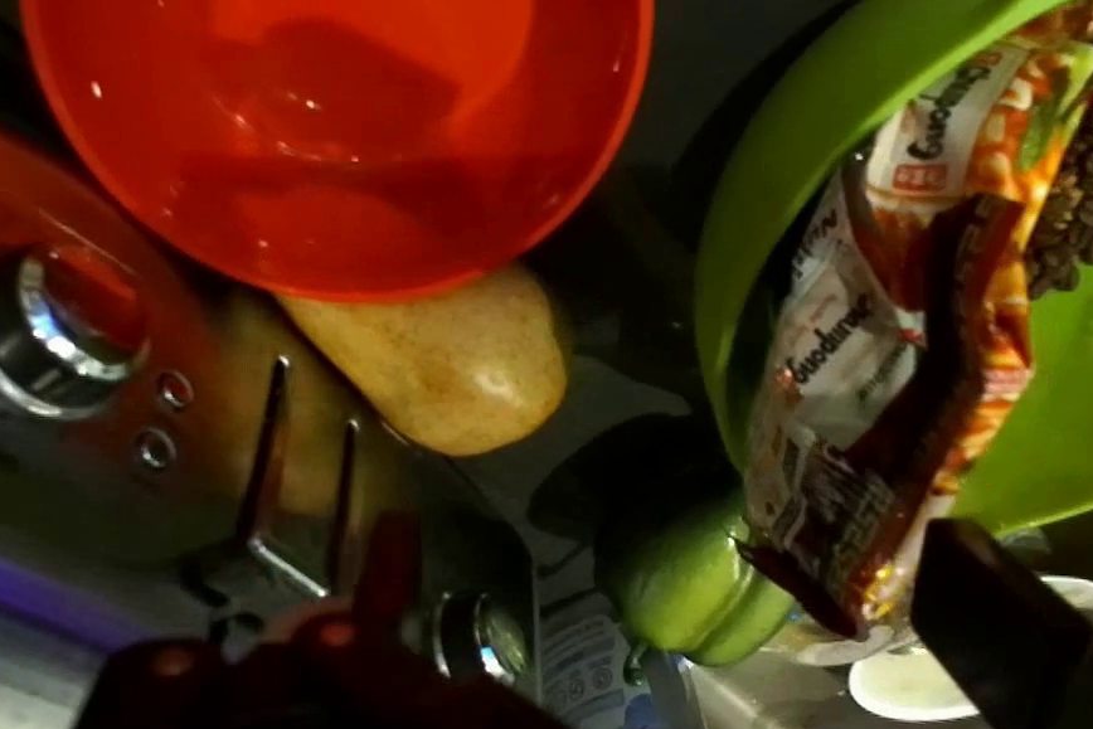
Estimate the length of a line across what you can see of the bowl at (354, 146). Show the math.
Physical size ≈ 13.0 cm
Edges: (77, 150), (615, 150)
Apparent size = 615 - 77 = 538 px
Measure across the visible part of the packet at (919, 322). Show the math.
Physical size ≈ 5.1 cm
Edges: (792, 287), (1030, 354)
Apparent size = √((1030 - 792)² + (354 - 287)²) = 247 px
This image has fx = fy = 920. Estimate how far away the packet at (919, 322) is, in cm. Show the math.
Depth = focal length × physical size / apparent size = 920 × 5.1 / 247 = 19.0 cm
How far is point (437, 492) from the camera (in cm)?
33.2
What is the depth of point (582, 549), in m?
0.441
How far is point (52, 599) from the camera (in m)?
0.186
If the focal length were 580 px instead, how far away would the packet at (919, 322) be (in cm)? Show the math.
Depth = focal length × physical size / apparent size = 580 × 5.1 / 247 = 12.0 cm
